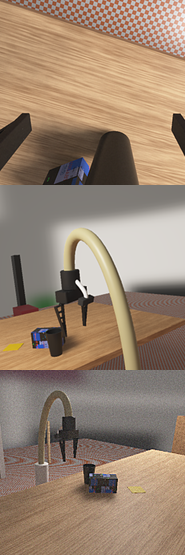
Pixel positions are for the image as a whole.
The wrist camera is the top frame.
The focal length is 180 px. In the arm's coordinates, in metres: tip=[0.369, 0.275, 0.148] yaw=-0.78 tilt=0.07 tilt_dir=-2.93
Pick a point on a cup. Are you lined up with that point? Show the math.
Cup: at (113, 167)
Where the gripper would land: (111, 72)
Error right in the picture ≈ 0.007 m
Error up in the picture ≈ -0.086 m
Picture right, in the arm's axes = (cos(yaw), sin(yaw)) = (cos(-0.78), sin(-0.78)) = (0.711, -0.703)
Picture up, in the arm's axes = (-sin(yaw), cos(yaw)) = (0.703, 0.711)
Move = error right · picture right + error up · picture up = 0.007 · (0.711, -0.703) + (-0.086) · (0.703, 0.711) = (-0.055, -0.066) m
New position = tip + move = (0.369, 0.275) + (-0.055, -0.066) = (0.314, 0.209) m
Distance to move = √((-0.055)² + (-0.066)²) = 0.086 m
Lined up (within 0.02 m)? 0.086 ≥ 0.02, so no
